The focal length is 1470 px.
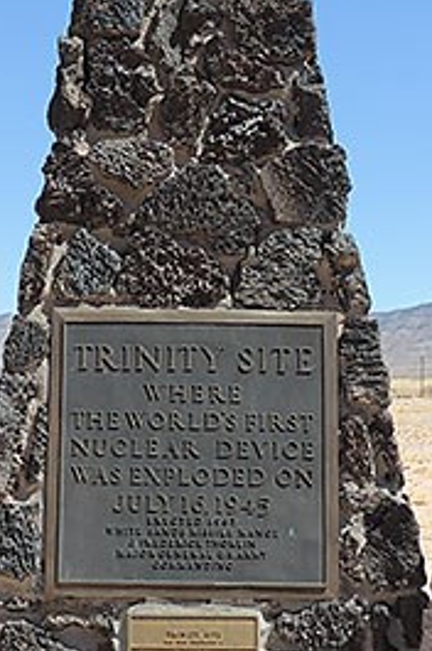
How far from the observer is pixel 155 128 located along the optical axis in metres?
4.94

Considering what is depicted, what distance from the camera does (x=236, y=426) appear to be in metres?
4.90

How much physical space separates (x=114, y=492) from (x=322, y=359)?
82 cm

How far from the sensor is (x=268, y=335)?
15.9ft

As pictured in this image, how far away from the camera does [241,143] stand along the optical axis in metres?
4.89

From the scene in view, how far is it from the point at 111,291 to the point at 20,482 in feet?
2.31

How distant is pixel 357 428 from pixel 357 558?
0.43 m

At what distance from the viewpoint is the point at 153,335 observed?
4.89 m

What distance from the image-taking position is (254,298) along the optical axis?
4876 mm

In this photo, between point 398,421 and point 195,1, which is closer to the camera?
point 195,1

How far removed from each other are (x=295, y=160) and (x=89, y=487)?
1280 mm

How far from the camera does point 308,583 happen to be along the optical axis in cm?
477

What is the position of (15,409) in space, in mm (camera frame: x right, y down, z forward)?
(-662, 277, 4856)

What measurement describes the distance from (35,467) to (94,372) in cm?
37

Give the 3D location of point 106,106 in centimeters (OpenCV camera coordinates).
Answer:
(-36, -73, 493)

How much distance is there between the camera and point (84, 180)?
193 inches

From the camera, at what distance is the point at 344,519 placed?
480cm

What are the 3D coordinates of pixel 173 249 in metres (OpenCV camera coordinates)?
(-0.14, -0.25, 4.88)

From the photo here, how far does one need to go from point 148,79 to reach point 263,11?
0.45 m
